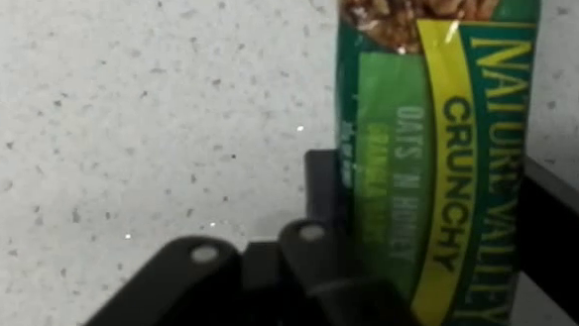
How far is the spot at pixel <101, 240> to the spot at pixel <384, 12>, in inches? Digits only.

5.6

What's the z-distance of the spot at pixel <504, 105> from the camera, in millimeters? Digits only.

135

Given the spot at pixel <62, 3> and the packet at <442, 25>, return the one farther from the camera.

spot at pixel <62, 3>

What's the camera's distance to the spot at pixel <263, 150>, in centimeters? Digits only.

22.5

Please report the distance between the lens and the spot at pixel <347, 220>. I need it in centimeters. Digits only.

14.3

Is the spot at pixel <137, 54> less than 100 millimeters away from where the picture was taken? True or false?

False.

